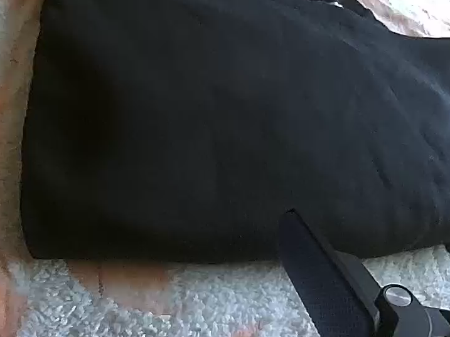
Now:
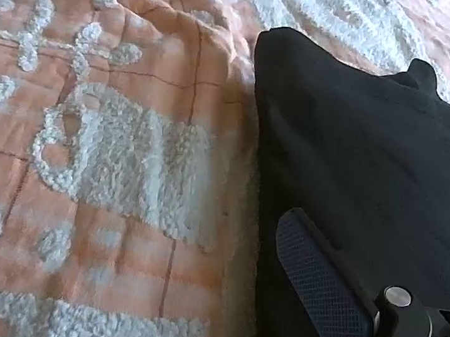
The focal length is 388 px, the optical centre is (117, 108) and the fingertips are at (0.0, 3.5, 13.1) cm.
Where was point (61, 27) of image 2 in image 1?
out of view
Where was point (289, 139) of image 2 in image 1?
out of view
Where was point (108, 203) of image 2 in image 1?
out of view
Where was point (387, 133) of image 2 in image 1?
out of view
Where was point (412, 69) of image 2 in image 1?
out of view
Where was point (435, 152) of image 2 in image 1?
[248, 14]
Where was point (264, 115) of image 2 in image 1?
out of view
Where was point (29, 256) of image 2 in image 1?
out of view
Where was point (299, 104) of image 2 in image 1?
out of view
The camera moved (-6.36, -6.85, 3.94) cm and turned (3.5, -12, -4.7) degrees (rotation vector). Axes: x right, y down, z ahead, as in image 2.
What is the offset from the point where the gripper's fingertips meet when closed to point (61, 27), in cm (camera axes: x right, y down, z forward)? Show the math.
Match in image 1: out of view, so can't triangulate
Depth ≈ 25.7 cm
Right of the camera = (x - centre x) × depth / focal length = (61 - 117) × 25.7 / 388 = -3.7 cm
Down from the camera = (y - centre y) × depth / focal length = (27 - 108) × 25.7 / 388 = -5.4 cm
From the fingertips = (right, down, depth) - fingertips = (-3.7, -5.4, 25.7) - (0.0, 3.5, 13.1) = (-3.7, -8.9, 12.6) cm
Between the fingers? no
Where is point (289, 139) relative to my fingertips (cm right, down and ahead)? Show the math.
Match in image 1: out of view, so can't triangulate
Depth ≈ 17.9 cm
Right of the camera ≈ 8.6 cm
Down from the camera ≈ 1.5 cm
From the fingertips = (right, down, depth) - fingertips = (8.6, 1.5, 17.9) - (0.0, 3.5, 13.1) = (8.6, -2.0, 4.8) cm
Between the fingers? no
